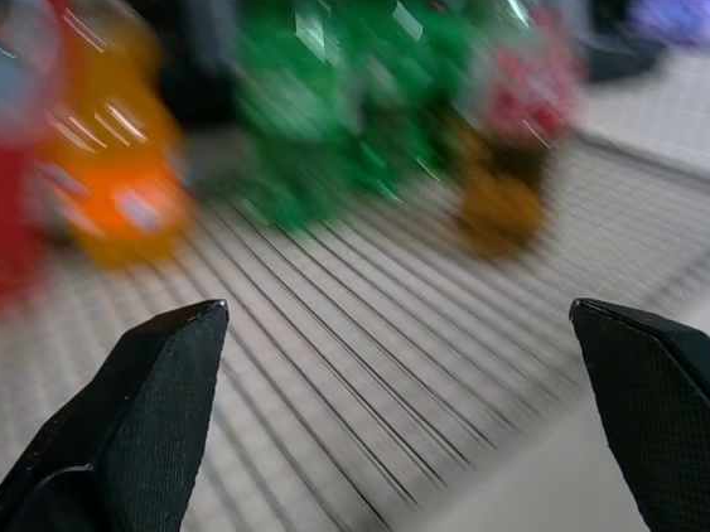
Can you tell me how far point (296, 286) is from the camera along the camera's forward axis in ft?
0.860

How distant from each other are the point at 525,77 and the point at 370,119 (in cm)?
10.3

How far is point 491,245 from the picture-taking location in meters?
0.268

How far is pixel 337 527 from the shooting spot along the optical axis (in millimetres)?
157

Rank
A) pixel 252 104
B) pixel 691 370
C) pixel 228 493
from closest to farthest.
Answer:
pixel 691 370
pixel 228 493
pixel 252 104

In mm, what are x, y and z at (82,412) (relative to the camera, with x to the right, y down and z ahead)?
(-34, 18, 61)

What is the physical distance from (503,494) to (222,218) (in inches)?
9.07

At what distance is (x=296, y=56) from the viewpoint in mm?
234

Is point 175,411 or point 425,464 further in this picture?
point 425,464

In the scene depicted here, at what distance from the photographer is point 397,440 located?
183 millimetres

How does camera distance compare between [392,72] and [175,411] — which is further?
[392,72]

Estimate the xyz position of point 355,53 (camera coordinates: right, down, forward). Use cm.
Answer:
(0.0, -10.7, 25.3)

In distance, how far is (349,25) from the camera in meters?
0.255

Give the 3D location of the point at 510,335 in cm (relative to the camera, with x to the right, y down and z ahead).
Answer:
(7.1, 3.2, 22.7)

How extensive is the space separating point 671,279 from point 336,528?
0.214m

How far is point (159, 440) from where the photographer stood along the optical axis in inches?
2.69

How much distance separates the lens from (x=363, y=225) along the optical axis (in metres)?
0.310

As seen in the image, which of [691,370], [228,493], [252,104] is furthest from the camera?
[252,104]

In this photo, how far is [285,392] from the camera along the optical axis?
0.204 meters

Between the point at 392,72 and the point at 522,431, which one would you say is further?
the point at 392,72

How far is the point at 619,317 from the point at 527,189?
6.56 inches

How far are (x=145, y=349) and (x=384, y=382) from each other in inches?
5.73

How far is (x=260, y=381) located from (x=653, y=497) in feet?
0.532
